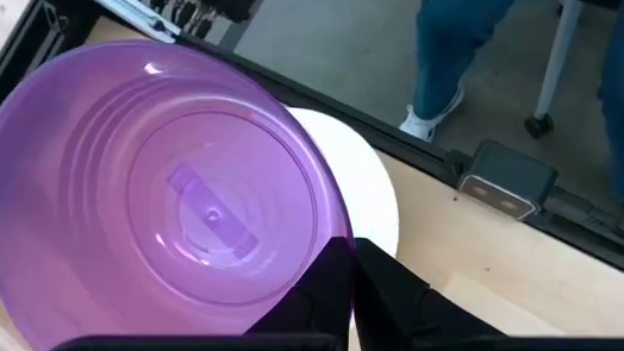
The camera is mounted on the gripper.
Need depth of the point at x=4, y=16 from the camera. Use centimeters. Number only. 45.7
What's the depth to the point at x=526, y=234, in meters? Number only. 0.256
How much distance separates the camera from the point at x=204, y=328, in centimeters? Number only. 13.8
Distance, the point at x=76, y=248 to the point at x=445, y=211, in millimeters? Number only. 228
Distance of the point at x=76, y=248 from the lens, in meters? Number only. 0.138
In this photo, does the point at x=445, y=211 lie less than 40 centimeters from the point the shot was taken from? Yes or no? yes
